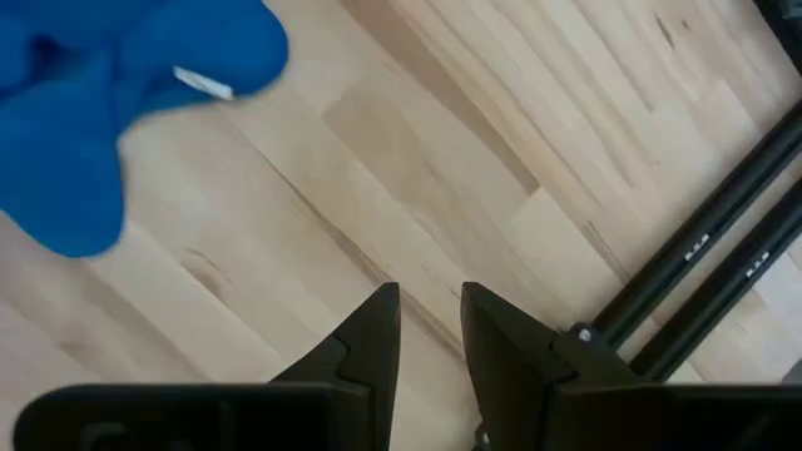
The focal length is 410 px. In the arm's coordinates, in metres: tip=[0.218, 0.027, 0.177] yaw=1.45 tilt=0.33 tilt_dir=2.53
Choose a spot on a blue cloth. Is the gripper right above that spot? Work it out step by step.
Blue cloth: at (93, 51)
Where the gripper would land: (370, 234)
Gap right in the picture ≈ -0.170 m
Gap up in the picture ≈ 0.113 m
Picture right, in the arm's axes = (cos(yaw), sin(yaw)) = (cos(1.45), sin(1.45)) = (0.121, 0.993)
Picture up, in the arm's axes = (-sin(yaw), cos(yaw)) = (-0.993, 0.121)
Move = gap right × picture right + gap up × picture up = -0.170 × (0.121, 0.993) + 0.113 × (-0.993, 0.121) = (-0.133, -0.155) m
New position = tip + move = (0.218, 0.027) + (-0.133, -0.155) = (0.085, -0.128) m
Distance to move = √((-0.133)² + (-0.155)²) = 0.204 m
Lined up (within 0.02 m)? 0.204 ≥ 0.02, so no
